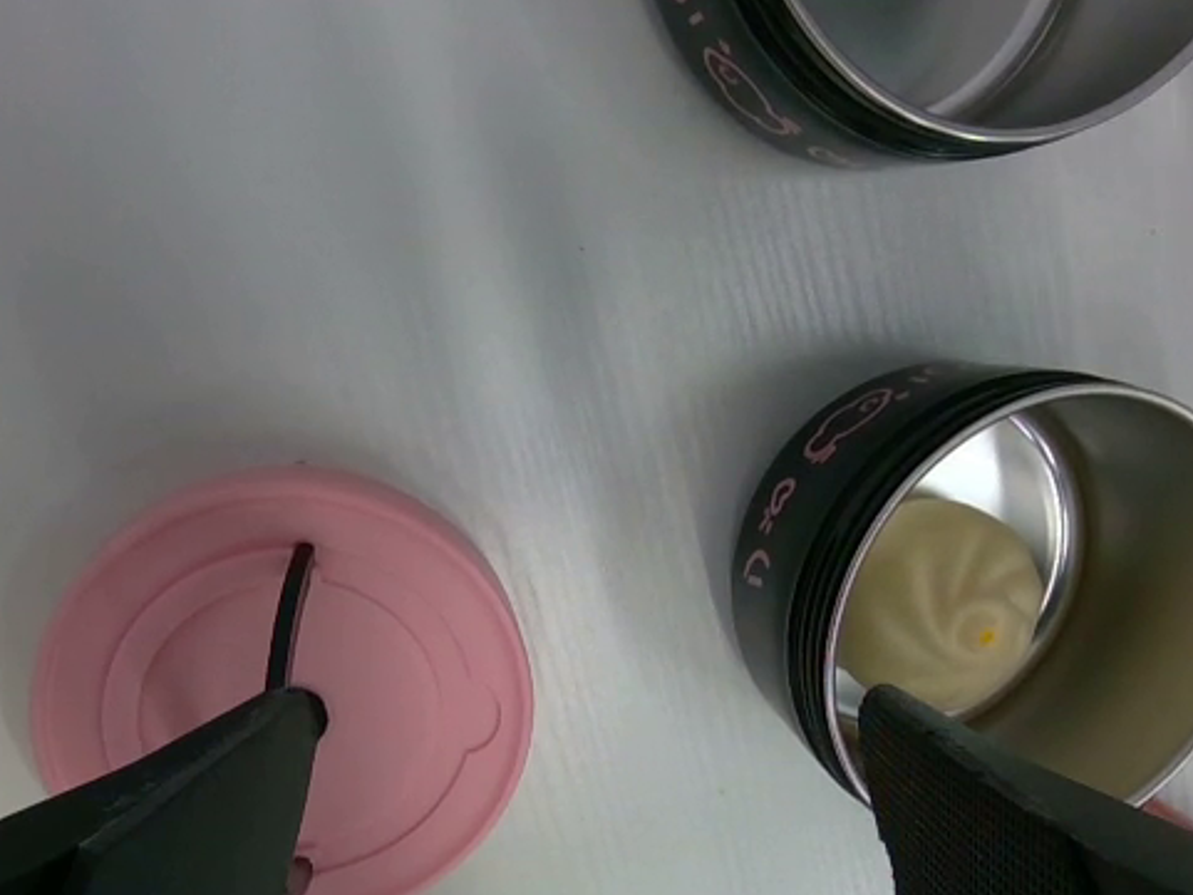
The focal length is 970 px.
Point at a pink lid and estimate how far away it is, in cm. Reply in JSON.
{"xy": [412, 650], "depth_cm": 24.5}
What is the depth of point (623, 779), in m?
0.288
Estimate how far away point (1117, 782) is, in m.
0.252
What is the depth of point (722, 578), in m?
0.275
